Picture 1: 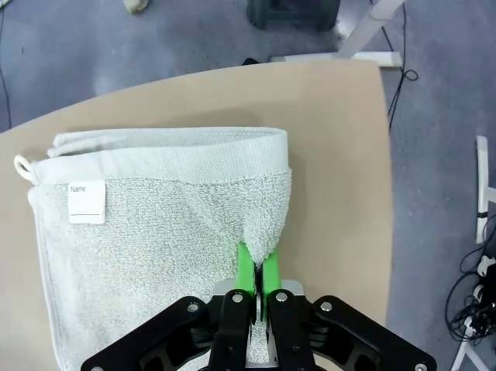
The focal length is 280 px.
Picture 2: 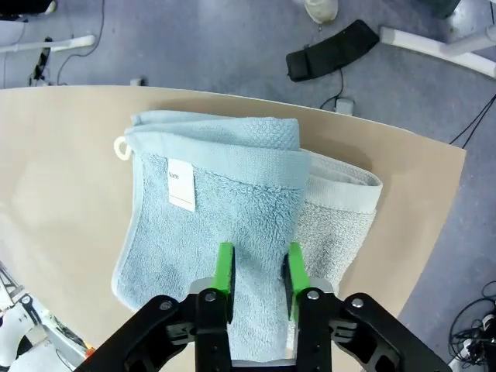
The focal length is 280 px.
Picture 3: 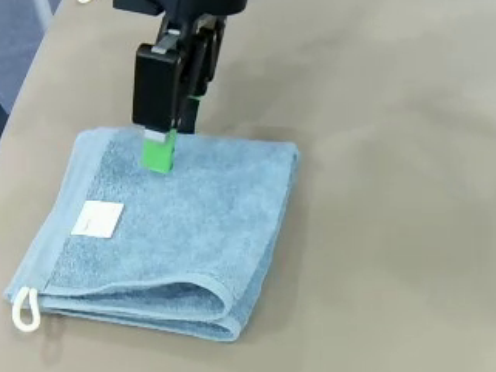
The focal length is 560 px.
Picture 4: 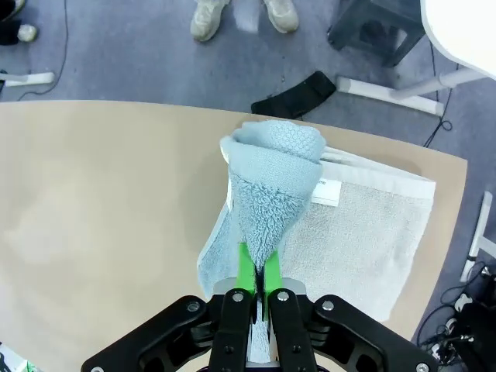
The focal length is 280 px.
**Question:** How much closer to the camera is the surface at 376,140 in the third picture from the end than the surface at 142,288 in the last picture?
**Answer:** 0.162 metres

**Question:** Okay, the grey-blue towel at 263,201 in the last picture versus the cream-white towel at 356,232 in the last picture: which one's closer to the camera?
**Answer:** the grey-blue towel

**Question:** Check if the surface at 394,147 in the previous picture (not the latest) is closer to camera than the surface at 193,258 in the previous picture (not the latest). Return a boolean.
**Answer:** false

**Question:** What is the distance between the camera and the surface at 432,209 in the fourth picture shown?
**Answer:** 0.288 metres

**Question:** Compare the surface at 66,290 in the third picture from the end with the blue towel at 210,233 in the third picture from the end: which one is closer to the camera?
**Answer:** the blue towel at 210,233 in the third picture from the end

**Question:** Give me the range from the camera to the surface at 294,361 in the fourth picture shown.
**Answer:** 0.072 metres

